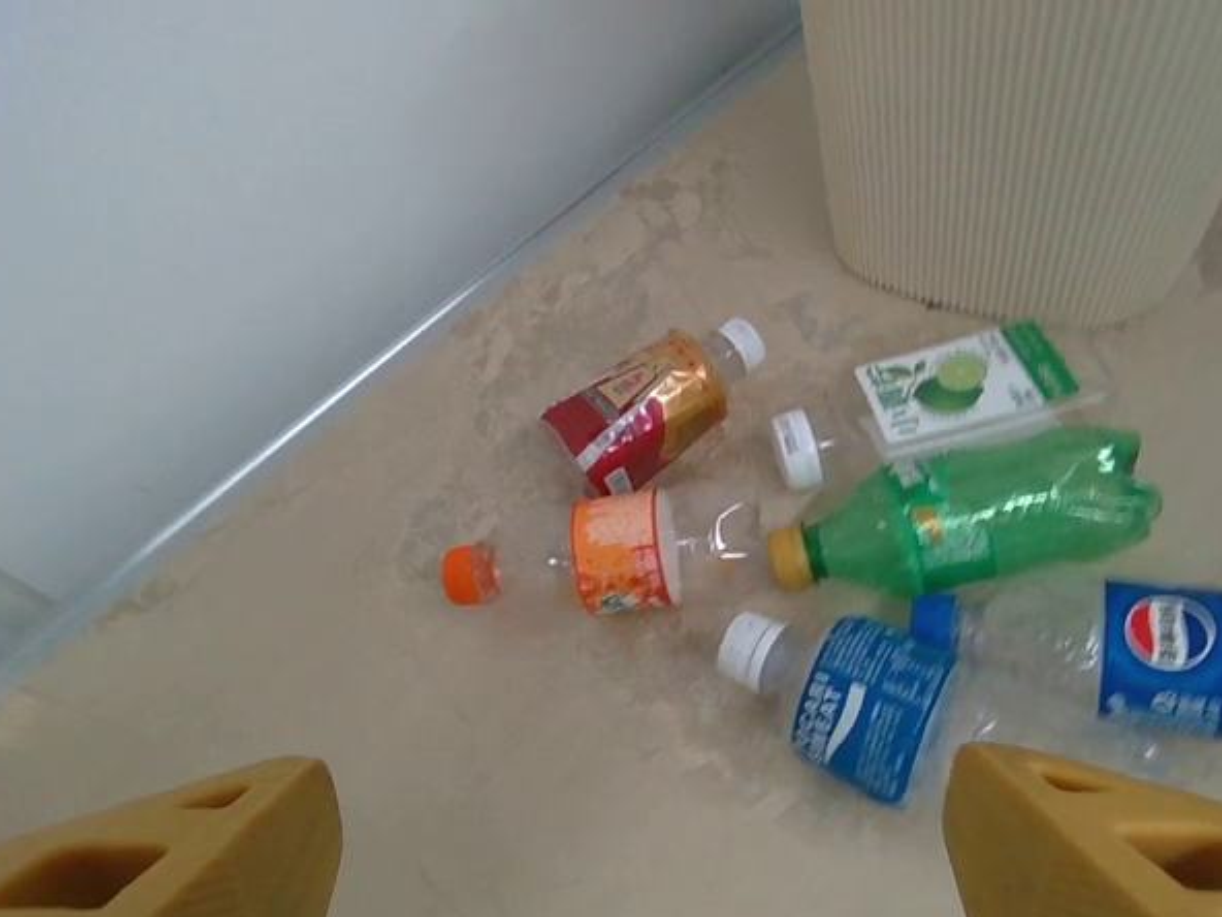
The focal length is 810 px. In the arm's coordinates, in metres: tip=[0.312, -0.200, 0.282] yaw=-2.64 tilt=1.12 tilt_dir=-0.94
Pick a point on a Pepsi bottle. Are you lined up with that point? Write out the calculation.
Pepsi bottle: at (1198, 661)
Going straight down, the gripper lands: below the image
Error right in the image: about 0.149 m
Error up in the image: about 0.094 m
Image right, in the arm's axes = (cos(yaw), sin(yaw)) = (cos(-2.64), sin(-2.64)) = (-0.877, -0.481)
Image up, in the arm's axes = (-sin(yaw), cos(yaw)) = (0.481, -0.877)
Move = error right * image right + error up * image up = 0.149 * (-0.877, -0.481) + 0.094 * (0.481, -0.877) = (-0.085, -0.154) m
New position = tip + move = (0.312, -0.200) + (-0.085, -0.154) = (0.227, -0.354) m
Distance to move = sqrt((-0.085)^2 + (-0.154)^2) = 0.176 m
Lined up (within 0.02 m)? 0.176 >= 0.02, so no
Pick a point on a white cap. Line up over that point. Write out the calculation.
White cap: at (748, 639)
Going straight down, the gripper lands: below the image
Error right in the image: about -0.008 m
Error up in the image: about 0.127 m
Image right, in the arm's axes = (cos(yaw), sin(yaw)) = (cos(-2.64), sin(-2.64)) = (-0.877, -0.481)
Image up, in the arm's axes = (-sin(yaw), cos(yaw)) = (0.481, -0.877)
Move = error right * image right + error up * image up = -0.008 * (-0.877, -0.481) + 0.127 * (0.481, -0.877) = (0.068, -0.108) m
New position = tip + move = (0.312, -0.200) + (0.068, -0.108) = (0.380, -0.308) m
Distance to move = sqrt(0.068^2 + (-0.108)^2) = 0.128 m
Lined up to begin with (within 0.02 m)? 0.128 >= 0.02, so no
